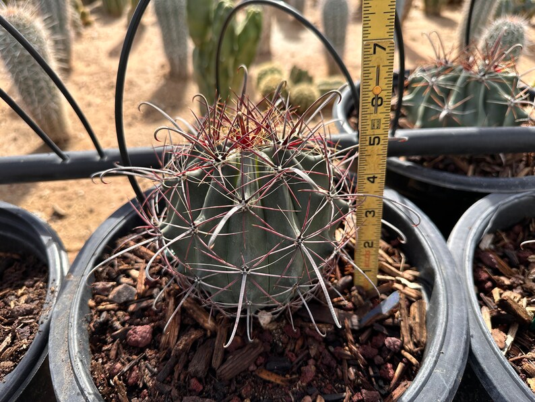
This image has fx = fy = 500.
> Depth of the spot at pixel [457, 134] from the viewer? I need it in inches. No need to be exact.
18 in.
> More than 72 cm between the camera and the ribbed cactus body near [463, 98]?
No.
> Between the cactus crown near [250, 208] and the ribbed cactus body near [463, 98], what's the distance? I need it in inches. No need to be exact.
13 in.
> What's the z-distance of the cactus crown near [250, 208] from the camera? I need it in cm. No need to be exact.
32 cm.
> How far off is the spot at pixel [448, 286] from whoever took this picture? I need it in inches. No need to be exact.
14 in.
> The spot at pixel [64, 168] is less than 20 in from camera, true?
Yes.
